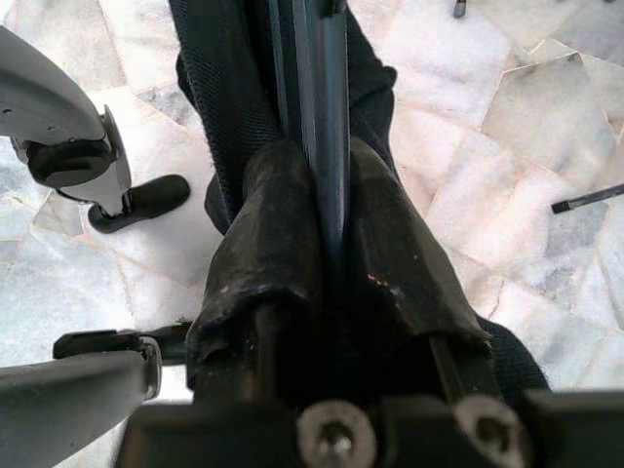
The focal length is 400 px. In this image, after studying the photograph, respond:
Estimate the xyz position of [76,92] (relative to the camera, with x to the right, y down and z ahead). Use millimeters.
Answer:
(-217, -126, 360)

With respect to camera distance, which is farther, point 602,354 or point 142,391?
point 602,354

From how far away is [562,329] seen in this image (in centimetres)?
80.7

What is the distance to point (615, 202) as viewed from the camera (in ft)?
2.85

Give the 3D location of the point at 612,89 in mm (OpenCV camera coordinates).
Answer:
(708, -329, 922)

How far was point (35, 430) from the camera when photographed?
25.4 cm

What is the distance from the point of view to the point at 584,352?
80.3 cm

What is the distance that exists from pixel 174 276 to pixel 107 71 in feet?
1.46

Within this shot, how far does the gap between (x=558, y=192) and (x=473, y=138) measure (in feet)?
0.72

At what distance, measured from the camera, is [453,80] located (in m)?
0.89

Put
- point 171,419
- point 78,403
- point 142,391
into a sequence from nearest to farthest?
point 171,419 → point 78,403 → point 142,391

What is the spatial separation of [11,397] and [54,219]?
584mm

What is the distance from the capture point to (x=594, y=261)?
83.9cm

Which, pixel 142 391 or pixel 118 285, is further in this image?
pixel 118 285

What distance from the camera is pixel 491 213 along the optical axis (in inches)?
33.01

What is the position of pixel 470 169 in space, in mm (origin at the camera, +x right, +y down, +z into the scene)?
(345, -130, 853)

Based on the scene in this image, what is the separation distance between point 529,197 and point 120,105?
881 mm

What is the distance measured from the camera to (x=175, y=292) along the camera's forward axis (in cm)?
72.6

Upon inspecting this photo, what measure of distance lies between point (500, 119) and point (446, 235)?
30.5 cm

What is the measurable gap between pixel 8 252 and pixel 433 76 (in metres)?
0.93

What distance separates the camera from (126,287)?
28.30 inches

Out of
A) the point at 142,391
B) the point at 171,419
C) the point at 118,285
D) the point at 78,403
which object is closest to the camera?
the point at 171,419

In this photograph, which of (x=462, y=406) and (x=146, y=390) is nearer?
(x=462, y=406)
